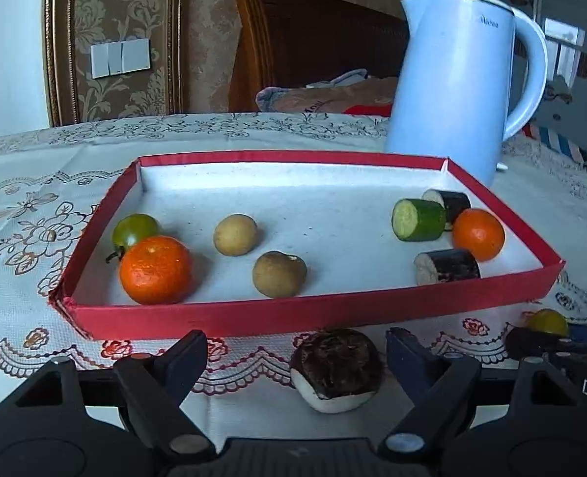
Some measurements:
**Question:** Give me the range from the camera to pixel column 152, row 257. Round it.
**Answer:** 19 cm

**Question:** Estimate the camera's range to the wooden chair at column 302, row 38. Round it.
**Answer:** 123 cm

**Question:** Quick check: how far is the pale blue kettle at column 458, row 83 from the green tomato at column 133, row 230? Round it.
**Answer:** 35 cm

**Question:** i need the depth for pixel column 101, row 155
Round it.
**Answer:** 41 cm

**Question:** Say the depth of the pale blue kettle at column 458, row 83. Round it.
**Answer:** 35 cm

**Question:** Say how far the red tray at column 312, row 312 is from the wooden chair at column 302, row 38. Round it.
**Answer:** 131 cm

